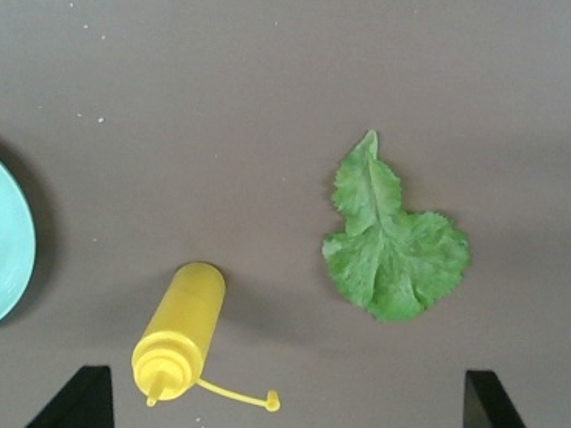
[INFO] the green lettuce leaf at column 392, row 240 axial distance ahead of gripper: 0.352 meters
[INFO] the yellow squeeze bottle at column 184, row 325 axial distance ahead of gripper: 0.242 meters
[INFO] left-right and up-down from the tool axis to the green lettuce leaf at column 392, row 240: 0.065 meters to the right, 0.046 meters down
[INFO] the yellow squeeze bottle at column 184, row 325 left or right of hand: Left
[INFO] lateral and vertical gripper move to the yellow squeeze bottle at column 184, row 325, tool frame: 0.089 meters to the left, 0.079 meters down
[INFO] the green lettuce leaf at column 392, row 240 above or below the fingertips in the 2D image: Above
